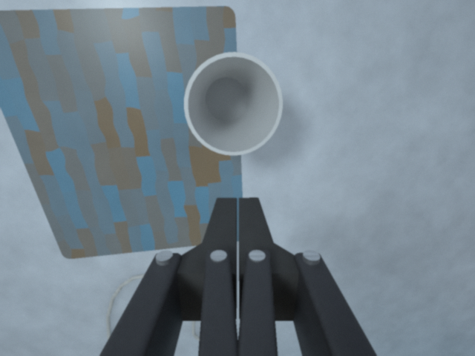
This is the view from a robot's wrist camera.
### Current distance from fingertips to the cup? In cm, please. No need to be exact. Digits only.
19

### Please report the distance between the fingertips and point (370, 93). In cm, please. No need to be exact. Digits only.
27

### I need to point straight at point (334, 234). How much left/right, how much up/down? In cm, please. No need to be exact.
15 right and 15 down

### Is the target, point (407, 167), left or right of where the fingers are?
right

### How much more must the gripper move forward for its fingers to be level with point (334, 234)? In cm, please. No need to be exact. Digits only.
21

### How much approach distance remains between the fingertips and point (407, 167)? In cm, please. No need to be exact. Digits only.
22

